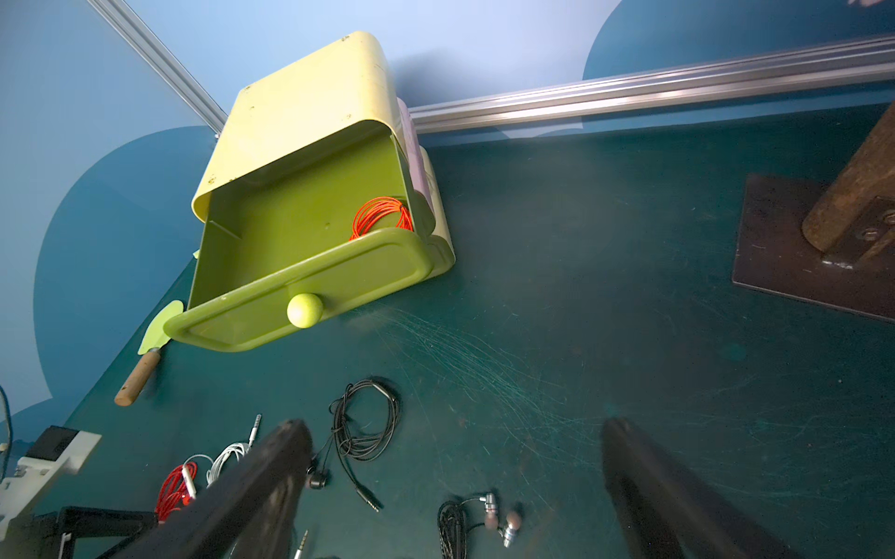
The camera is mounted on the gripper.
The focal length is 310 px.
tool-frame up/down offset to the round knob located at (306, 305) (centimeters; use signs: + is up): -3.7
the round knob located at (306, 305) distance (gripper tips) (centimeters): 16.7
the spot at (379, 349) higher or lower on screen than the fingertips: higher
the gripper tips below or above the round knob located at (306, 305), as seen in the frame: below
